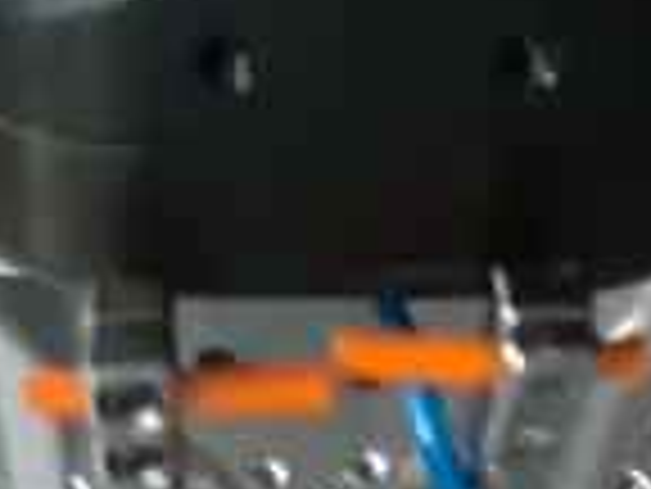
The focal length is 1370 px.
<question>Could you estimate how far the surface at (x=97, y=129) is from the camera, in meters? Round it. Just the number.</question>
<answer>0.08</answer>
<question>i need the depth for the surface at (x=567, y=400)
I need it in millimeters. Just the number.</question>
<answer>89</answer>
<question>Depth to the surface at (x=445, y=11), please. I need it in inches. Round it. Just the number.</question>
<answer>3</answer>
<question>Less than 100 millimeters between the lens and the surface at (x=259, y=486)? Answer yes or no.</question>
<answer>no</answer>
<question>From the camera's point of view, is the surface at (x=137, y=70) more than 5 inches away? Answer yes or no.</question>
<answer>no</answer>
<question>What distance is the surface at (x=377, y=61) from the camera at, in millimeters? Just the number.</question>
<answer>78</answer>
